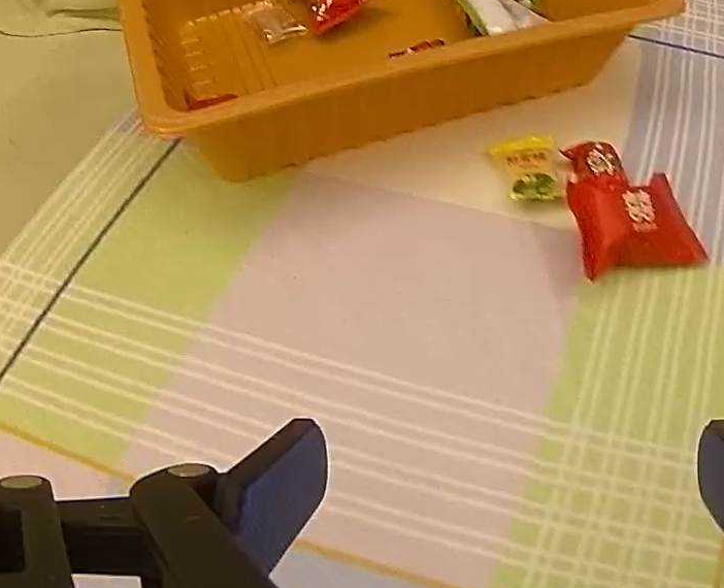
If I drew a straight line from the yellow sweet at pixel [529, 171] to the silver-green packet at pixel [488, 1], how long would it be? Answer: The Euclidean distance from the yellow sweet at pixel [529, 171] to the silver-green packet at pixel [488, 1] measures 5.2 inches.
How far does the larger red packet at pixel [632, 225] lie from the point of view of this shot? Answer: The camera depth at the larger red packet at pixel [632, 225] is 12.2 inches.
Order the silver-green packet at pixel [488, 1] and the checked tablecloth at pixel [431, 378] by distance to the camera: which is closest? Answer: Of the silver-green packet at pixel [488, 1] and the checked tablecloth at pixel [431, 378], the one in front from the camera's view is the checked tablecloth.
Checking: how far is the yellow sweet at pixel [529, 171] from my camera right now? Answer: From the viewpoint of this photo, the yellow sweet at pixel [529, 171] is 13.8 inches away.
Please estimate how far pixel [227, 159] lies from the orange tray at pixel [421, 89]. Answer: Between pixel [227, 159] and the orange tray at pixel [421, 89], the distance is 3.8 inches.
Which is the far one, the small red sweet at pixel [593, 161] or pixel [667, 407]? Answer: When the small red sweet at pixel [593, 161] and pixel [667, 407] are compared by camera distance, the farther is the small red sweet at pixel [593, 161].
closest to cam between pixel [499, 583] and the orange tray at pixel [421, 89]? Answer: In the comparison between pixel [499, 583] and the orange tray at pixel [421, 89], the closer to the camera is pixel [499, 583].
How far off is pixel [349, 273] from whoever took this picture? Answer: In camera coordinates, pixel [349, 273] has a depth of 13.3 inches.
